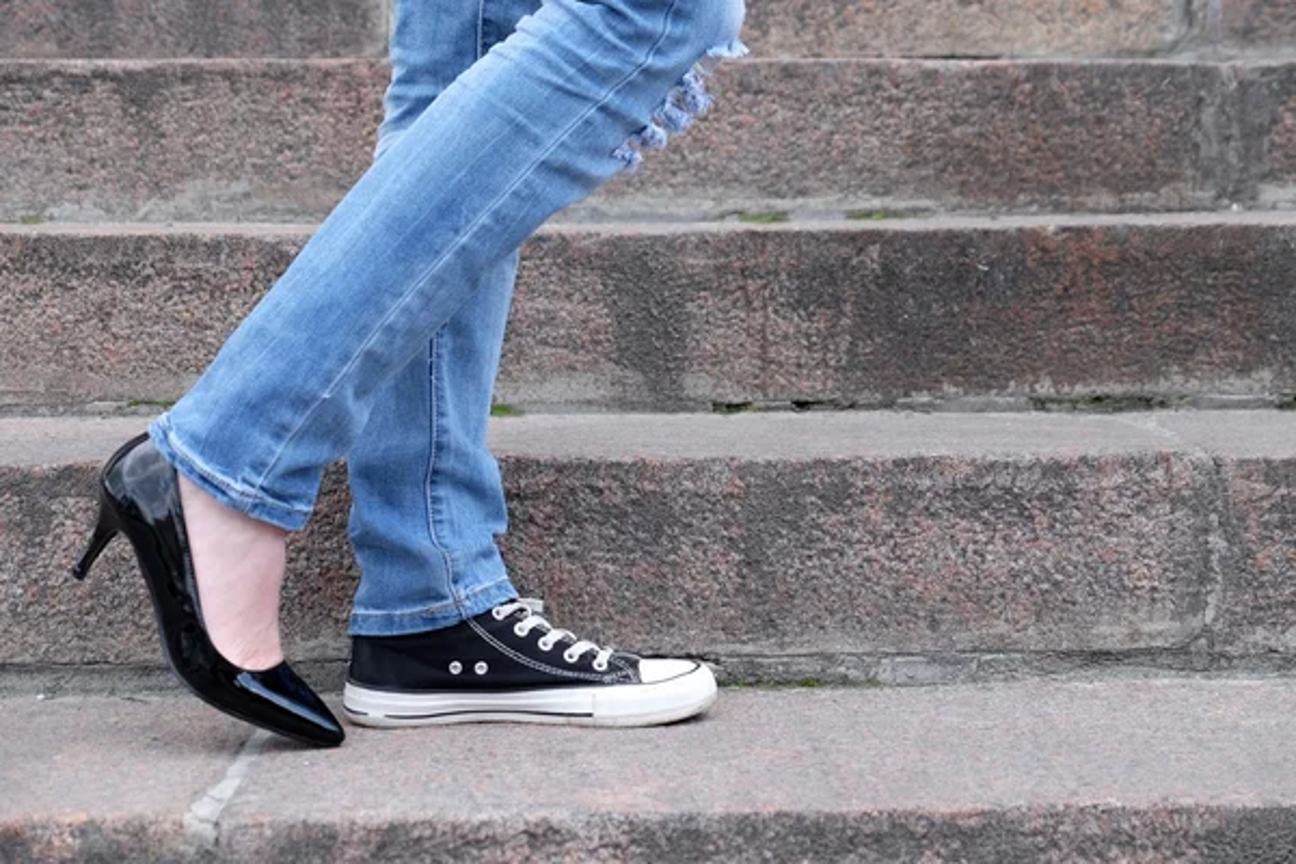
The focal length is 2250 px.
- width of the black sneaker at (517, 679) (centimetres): 8.7
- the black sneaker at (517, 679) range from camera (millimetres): 1672
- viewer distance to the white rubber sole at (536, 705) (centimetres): 167.5
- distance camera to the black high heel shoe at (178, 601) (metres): 1.536
